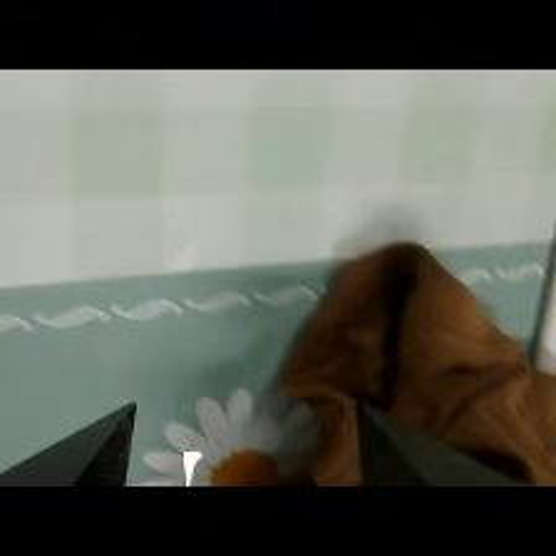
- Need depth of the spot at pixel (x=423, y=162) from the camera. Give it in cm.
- About 32.3cm.
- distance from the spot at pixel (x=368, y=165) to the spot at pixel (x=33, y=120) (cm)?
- About 17.4cm.
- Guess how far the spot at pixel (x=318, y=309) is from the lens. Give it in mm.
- About 333mm.
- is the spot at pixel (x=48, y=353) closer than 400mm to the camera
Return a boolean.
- True
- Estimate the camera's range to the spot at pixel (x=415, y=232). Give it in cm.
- About 33.5cm.
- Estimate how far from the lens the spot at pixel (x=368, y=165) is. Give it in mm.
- About 314mm.
